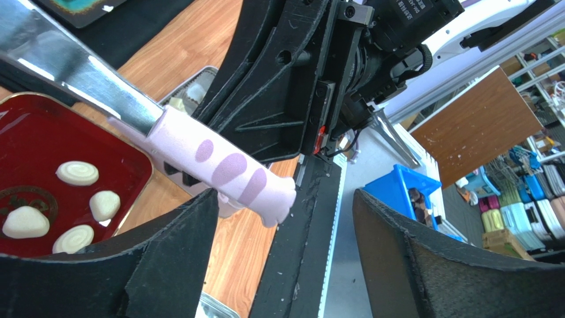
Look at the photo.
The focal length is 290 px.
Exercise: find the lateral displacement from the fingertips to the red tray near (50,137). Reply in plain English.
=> Measured sideways from the fingers, the position of the red tray is 27.3cm left.
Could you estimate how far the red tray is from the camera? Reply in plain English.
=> The red tray lies at roughly 32.7cm from the camera.
